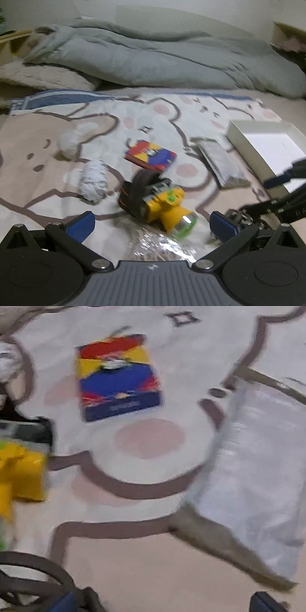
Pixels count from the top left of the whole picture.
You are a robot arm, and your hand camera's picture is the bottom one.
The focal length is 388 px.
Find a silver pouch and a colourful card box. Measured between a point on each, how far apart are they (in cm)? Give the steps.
Silver pouch: pixel (262, 475), depth ≈ 22.8 cm
Colourful card box: pixel (118, 383), depth ≈ 28.8 cm
Gap in the image plane ≈ 12.1 cm
Depth gap = 28.8 - 22.8 = 6.0 cm
Straight-line distance = √(gap in the image plane² + depth gap²) = √(12.1² + 6.0²) = 13.5 cm
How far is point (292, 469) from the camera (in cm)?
23.1
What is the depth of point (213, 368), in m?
0.310
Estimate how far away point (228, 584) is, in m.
0.213
